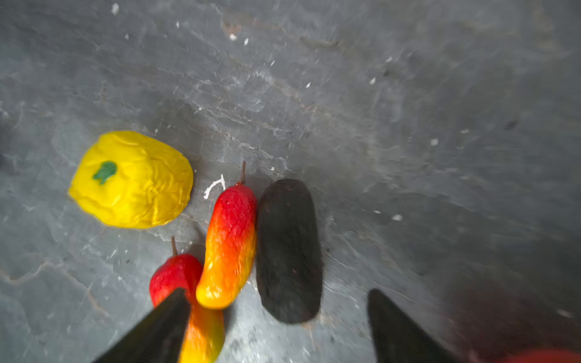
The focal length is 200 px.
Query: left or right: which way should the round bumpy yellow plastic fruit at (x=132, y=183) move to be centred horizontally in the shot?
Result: right
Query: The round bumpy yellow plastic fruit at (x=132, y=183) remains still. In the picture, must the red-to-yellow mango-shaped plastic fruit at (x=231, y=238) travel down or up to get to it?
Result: up
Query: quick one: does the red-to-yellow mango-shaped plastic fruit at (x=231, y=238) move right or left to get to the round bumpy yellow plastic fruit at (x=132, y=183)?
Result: left
